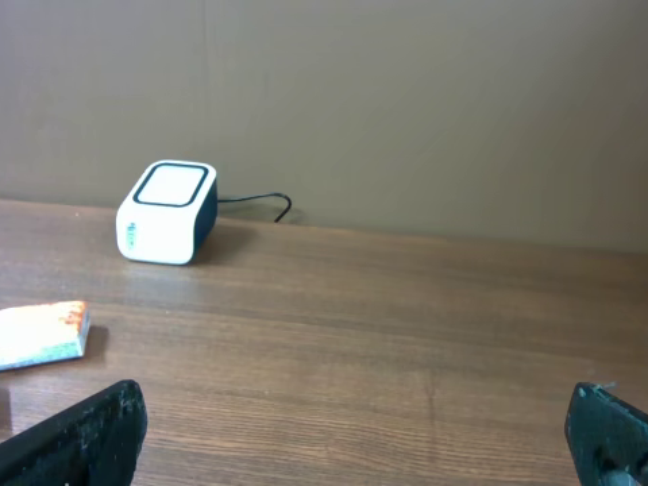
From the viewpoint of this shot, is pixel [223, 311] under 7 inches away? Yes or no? no
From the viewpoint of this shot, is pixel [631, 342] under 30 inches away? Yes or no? yes
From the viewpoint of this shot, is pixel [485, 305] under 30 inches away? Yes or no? yes
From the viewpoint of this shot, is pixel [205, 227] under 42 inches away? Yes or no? yes
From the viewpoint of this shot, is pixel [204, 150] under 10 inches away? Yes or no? no
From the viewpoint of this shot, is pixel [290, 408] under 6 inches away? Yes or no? no
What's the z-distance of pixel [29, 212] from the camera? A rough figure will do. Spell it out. twenty-five inches
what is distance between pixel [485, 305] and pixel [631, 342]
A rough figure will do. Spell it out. six inches
